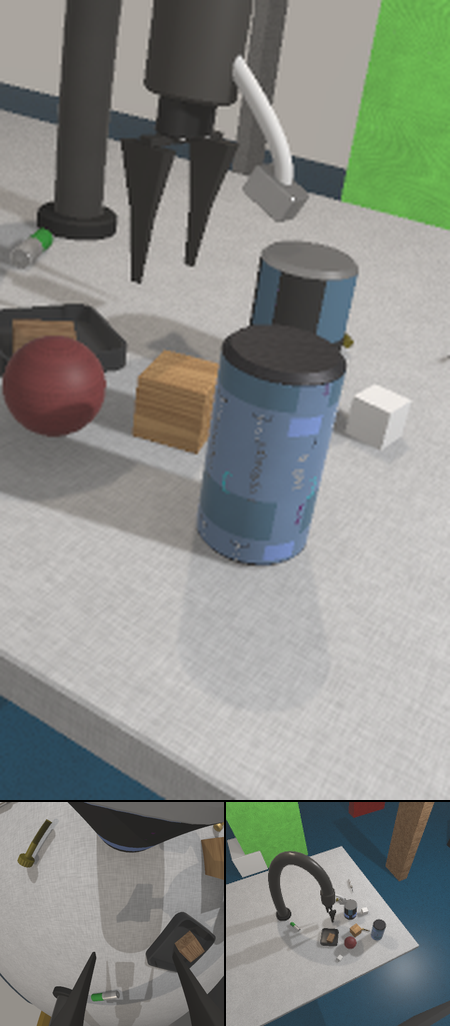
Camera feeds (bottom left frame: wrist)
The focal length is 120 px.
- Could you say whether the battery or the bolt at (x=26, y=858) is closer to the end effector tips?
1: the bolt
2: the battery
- 1
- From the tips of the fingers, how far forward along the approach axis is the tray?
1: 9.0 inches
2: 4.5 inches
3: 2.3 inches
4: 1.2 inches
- 3
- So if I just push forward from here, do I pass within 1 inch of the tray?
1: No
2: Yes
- 1
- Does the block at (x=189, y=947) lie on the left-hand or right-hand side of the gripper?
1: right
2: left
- 1
